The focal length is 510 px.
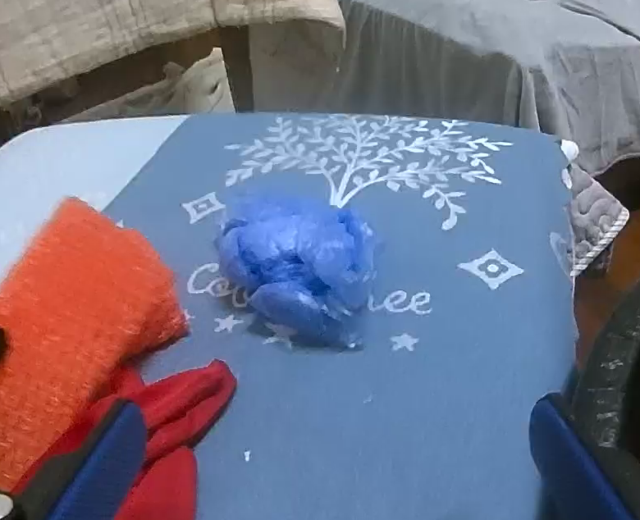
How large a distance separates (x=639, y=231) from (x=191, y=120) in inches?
40.07

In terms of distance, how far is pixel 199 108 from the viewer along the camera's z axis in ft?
5.80

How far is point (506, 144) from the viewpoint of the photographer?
34.5 centimetres

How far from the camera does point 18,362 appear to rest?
0.18 meters

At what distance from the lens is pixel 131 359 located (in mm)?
232

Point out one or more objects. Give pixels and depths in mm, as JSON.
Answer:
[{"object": "crumpled blue plastic bag", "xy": [297, 266], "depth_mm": 226}]

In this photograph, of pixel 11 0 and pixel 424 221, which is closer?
pixel 424 221

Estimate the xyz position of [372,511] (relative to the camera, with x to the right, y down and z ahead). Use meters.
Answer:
(0.018, 0.090, 0.164)

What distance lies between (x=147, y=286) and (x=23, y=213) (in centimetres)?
23.2

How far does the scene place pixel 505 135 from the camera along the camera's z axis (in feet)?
1.17

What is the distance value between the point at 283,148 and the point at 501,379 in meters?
0.25

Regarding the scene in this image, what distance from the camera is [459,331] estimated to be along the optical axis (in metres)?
0.22

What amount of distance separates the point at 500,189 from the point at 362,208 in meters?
0.09

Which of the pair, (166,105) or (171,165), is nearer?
(171,165)

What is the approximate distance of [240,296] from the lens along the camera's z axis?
0.26m

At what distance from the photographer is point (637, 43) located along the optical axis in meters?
0.76

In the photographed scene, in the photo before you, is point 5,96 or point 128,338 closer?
point 128,338

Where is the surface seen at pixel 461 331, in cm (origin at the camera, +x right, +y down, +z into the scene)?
(6.4, 3.3, 22.2)
